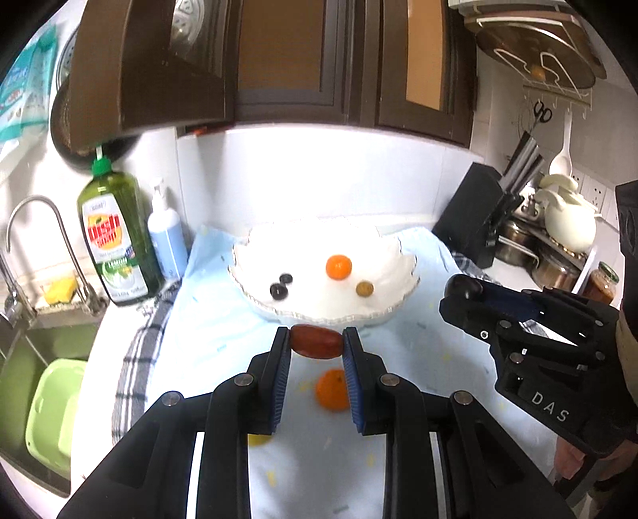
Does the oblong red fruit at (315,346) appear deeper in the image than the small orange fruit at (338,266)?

nope

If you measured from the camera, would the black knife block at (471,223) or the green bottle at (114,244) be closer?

I'd say the green bottle.

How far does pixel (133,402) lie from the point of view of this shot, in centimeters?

20.0 cm, roughly.

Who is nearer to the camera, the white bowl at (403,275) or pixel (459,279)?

That's pixel (459,279).

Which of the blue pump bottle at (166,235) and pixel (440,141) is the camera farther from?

Pixel (440,141) lies farther out.

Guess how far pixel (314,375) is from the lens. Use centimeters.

Depth: 26.9 cm.

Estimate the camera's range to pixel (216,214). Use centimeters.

Roughly 42.9 cm.

